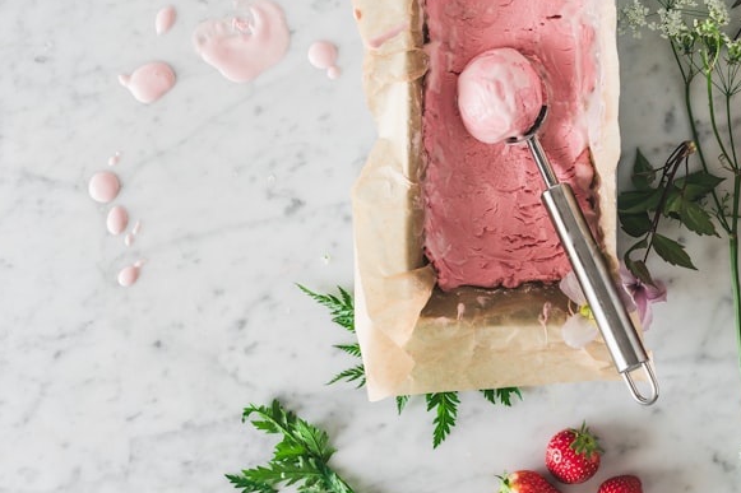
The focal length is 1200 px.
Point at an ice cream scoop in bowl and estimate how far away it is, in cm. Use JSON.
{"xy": [519, 119], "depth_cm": 65.0}
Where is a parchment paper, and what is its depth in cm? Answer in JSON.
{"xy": [392, 84], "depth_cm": 66.4}
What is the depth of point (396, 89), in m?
0.663
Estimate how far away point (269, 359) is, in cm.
72.8
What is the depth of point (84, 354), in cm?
72.8
